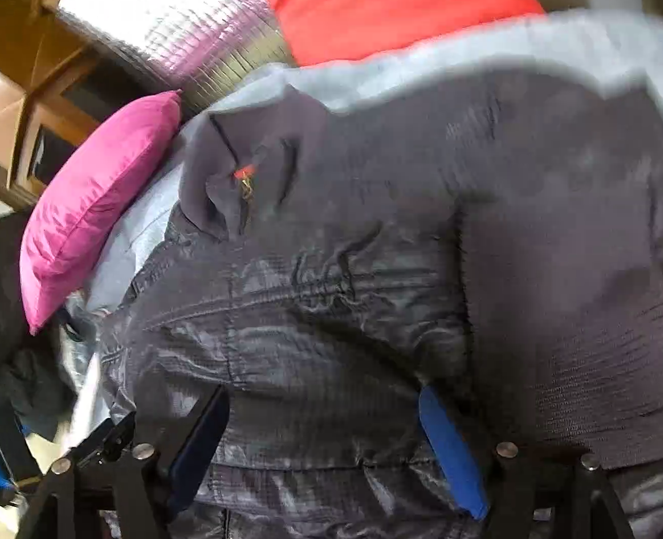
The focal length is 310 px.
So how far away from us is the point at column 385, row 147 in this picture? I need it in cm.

18.2 cm

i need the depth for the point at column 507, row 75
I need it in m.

0.139 m

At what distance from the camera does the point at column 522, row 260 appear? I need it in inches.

4.1 in

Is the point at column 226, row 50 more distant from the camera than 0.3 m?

yes

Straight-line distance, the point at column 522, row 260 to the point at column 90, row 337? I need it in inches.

25.9 in

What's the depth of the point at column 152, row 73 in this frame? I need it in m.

0.587 m

